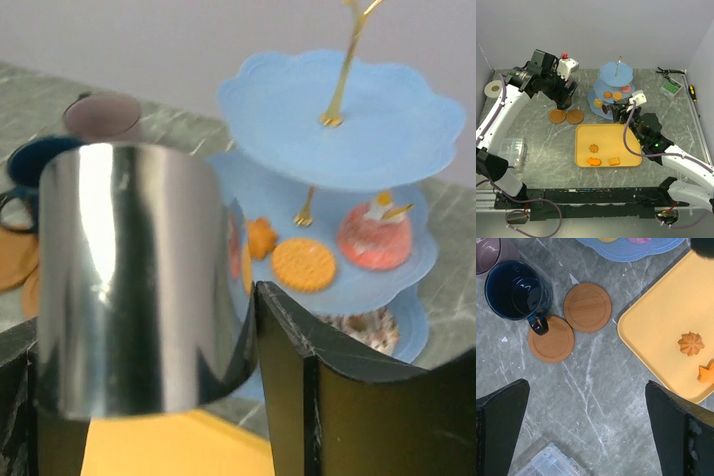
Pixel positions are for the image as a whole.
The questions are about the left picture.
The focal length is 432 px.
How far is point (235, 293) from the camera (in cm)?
10.3
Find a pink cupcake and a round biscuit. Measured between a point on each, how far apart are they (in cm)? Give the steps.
Pink cupcake: pixel (375, 238), depth ≈ 32.0 cm
Round biscuit: pixel (303, 263), depth ≈ 32.2 cm
Offset in the image plane ≈ 5.7 cm
Depth offset = 32.2 - 32.0 = 0.2 cm
Total distance = √(offset in the image plane² + depth offset²) = √(5.7² + 0.2²) = 5.7 cm
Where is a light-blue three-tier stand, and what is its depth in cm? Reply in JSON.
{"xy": [343, 108], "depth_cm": 29.6}
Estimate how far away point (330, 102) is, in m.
0.278
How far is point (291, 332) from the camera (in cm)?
9.6
